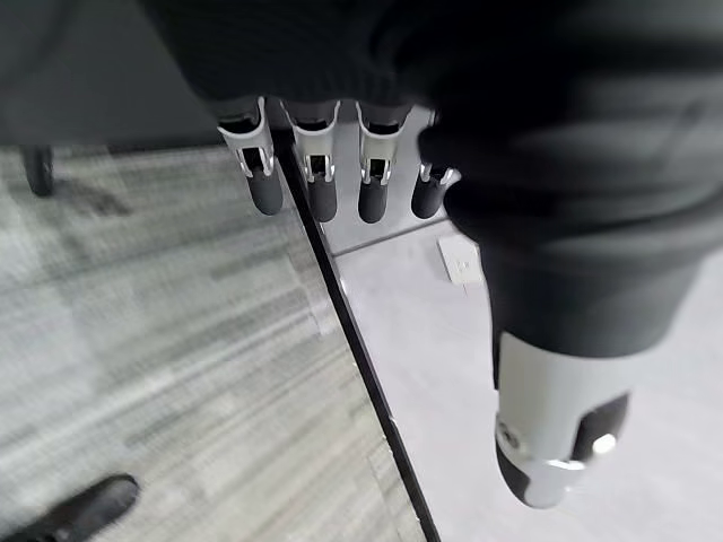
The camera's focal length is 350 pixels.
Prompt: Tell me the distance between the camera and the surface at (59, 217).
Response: around 50.4 cm

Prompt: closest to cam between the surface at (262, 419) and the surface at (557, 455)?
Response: the surface at (557, 455)

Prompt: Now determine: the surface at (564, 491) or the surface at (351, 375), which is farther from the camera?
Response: the surface at (351, 375)

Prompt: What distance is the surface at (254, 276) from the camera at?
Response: around 68.5 cm

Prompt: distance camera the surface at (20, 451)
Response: around 44.8 cm

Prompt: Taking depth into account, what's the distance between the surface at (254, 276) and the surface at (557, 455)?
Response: around 66.7 cm

